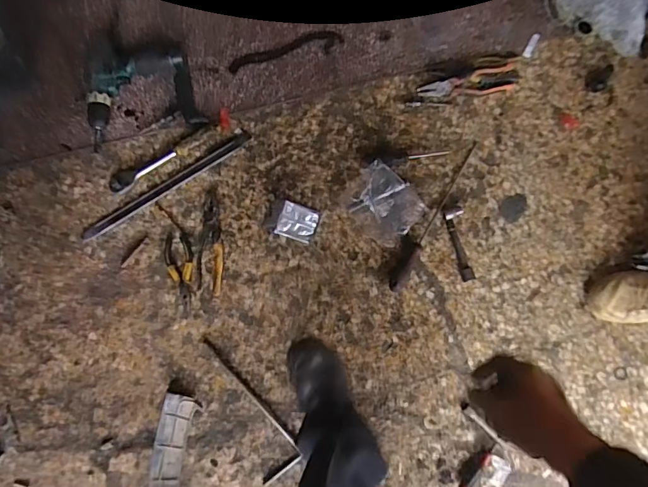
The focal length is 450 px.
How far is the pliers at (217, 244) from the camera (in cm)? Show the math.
Opposite edges: (213, 188), (213, 294)
Actual size across the view ≈ 20.9 cm
Size in the image = 294 - 188 = 106 px
Depth = focal length * actual size / size in the image = 450 * 20.9 / 106 = 88.7 cm
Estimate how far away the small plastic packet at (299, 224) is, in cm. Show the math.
Opposite edges: (278, 216), (316, 229)
Actual size across the view ≈ 8.2 cm
Size in the image = sqrt((316 - 278)^2 + (229 - 216)^2) = 40 px
Depth = focal length * actual size / size in the image = 450 * 8.2 / 40 = 92.2 cm
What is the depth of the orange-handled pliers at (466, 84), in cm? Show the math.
Opposite edges: (416, 95), (516, 76)
Actual size across the view ≈ 21.1 cm
Size in the image = sqrt((516 - 416)^2 + (95 - 76)^2) = 102 px
Depth = focal length * actual size / size in the image = 450 * 21.1 / 102 = 93.1 cm
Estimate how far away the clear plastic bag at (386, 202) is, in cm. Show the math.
Opposite edges: (362, 170), (417, 222)
Actual size across the view ≈ 15.1 cm
Size in the image = sqrt((417 - 362)^2 + (222 - 170)^2) = 76 px
Depth = focal length * actual size / size in the image = 450 * 15.1 / 76 = 89.4 cm
